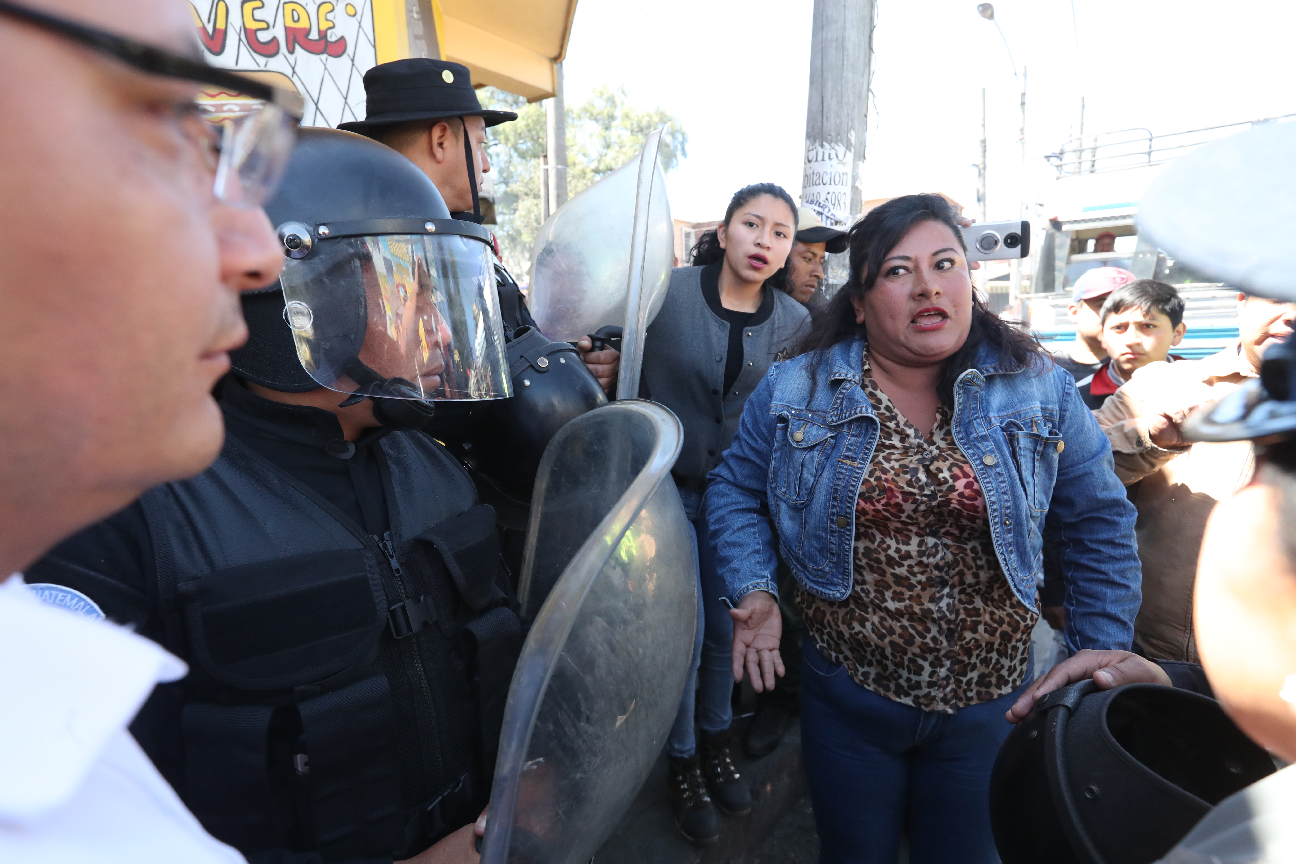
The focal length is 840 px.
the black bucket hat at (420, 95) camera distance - 1.8 meters
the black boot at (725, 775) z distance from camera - 1.9 meters
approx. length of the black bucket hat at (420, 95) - 0.3 meters
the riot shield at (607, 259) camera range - 1.8 meters
